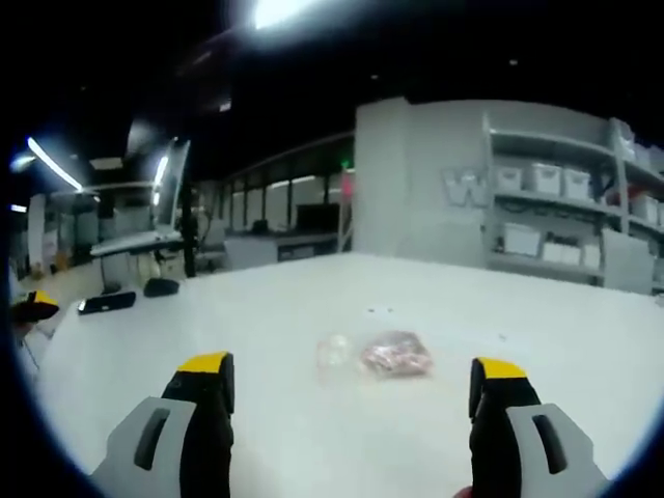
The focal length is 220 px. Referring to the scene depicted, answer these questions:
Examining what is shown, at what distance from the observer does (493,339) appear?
262 mm

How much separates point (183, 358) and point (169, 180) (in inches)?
17.53

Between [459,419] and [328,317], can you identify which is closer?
[459,419]

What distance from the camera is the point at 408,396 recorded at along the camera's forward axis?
17.5 centimetres

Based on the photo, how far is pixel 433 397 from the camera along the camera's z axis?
0.556 ft

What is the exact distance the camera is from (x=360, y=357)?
243 mm

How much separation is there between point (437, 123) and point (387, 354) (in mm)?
2912

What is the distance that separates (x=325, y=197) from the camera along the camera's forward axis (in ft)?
12.178

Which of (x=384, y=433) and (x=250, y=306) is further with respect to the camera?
(x=250, y=306)

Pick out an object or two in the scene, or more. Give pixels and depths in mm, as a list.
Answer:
- wide white table (311, 302): 428 mm

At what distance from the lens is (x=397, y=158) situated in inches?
94.27

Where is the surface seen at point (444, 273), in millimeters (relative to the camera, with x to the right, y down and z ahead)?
(342, 55, 721)

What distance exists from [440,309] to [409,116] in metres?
2.803

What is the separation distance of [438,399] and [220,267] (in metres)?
3.053

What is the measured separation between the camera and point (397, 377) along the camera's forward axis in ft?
0.679

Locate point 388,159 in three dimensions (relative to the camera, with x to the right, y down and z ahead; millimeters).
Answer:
(501, -1192, 2449)

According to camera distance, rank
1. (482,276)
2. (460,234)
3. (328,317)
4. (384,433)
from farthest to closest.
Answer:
(460,234), (482,276), (328,317), (384,433)

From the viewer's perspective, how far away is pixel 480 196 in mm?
2111
